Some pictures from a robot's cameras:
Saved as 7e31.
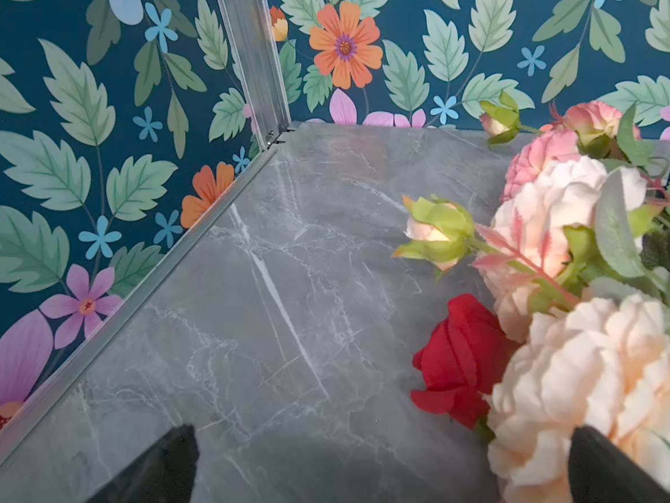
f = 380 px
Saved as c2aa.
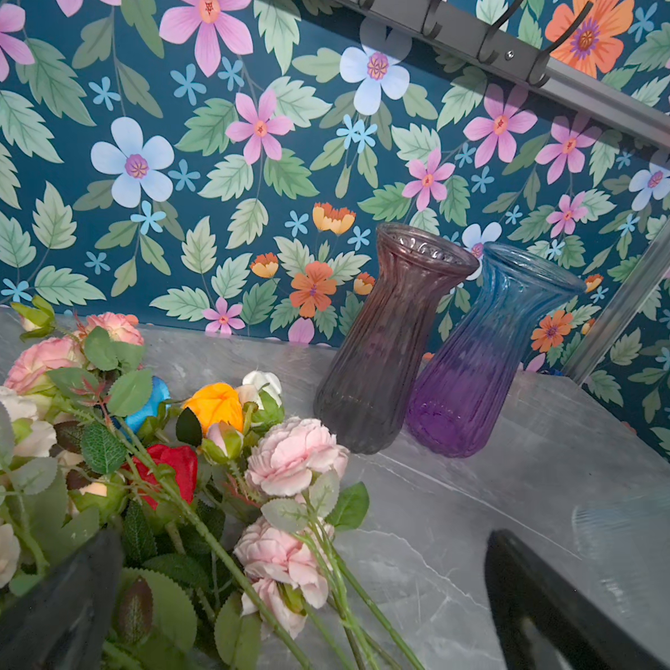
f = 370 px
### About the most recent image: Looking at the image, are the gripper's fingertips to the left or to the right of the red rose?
right

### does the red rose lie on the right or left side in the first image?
right

